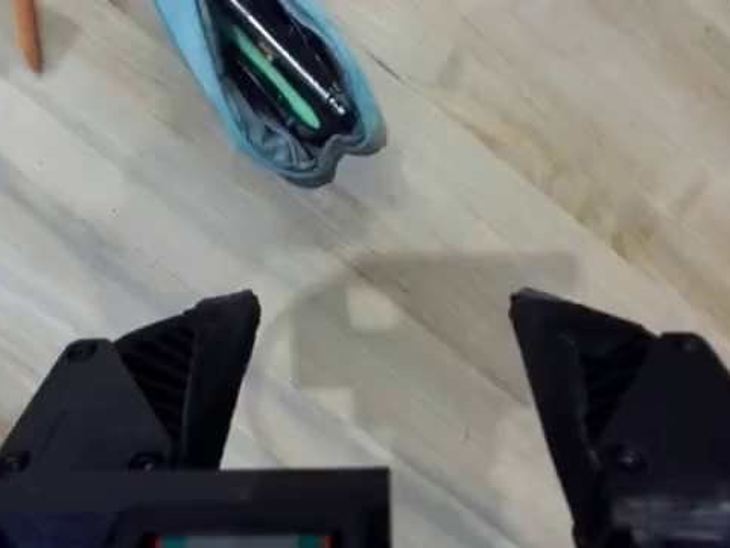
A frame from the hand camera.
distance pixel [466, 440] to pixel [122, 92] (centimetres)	36.4
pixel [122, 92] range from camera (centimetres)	41.0
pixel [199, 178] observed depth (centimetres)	41.4
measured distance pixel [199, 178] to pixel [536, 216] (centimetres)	25.3
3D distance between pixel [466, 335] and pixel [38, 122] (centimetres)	35.2
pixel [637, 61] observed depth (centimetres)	41.3
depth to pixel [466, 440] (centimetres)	42.3
